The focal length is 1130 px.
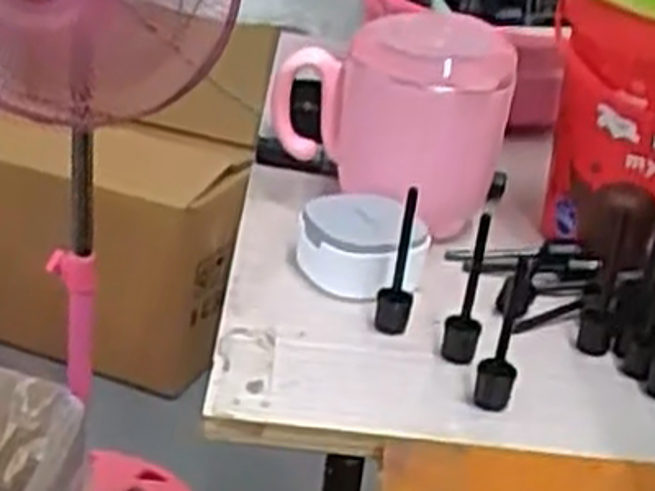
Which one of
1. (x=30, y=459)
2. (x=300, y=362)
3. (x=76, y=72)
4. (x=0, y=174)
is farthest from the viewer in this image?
(x=0, y=174)

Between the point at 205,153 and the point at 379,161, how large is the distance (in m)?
1.08

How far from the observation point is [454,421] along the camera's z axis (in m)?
0.42

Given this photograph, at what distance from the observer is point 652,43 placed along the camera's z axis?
479mm

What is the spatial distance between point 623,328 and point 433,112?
131mm

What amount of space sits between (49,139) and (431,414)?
3.600 feet

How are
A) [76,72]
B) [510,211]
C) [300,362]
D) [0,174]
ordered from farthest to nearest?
[0,174] → [76,72] → [510,211] → [300,362]

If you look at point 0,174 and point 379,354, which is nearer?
point 379,354

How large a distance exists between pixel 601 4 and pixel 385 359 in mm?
183

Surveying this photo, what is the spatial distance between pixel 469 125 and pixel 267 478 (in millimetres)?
986

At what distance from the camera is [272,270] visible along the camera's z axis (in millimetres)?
514

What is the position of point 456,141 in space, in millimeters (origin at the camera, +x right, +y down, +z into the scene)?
(61, -49, 532)

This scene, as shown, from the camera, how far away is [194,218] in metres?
1.53

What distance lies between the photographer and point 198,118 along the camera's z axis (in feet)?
5.20

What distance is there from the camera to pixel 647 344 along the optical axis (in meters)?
0.47

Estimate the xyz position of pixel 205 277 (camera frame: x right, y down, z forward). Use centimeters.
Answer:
(-17.2, 4.5, 161.3)

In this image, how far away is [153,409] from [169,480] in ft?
0.56

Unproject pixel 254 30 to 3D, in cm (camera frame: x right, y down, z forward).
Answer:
(-10.3, -30.6, 162.0)

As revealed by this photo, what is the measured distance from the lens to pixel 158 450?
1.55m

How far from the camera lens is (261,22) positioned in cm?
159.3

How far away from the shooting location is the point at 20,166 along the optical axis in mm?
1513

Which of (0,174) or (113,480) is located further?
(0,174)

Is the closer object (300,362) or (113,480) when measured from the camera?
(300,362)
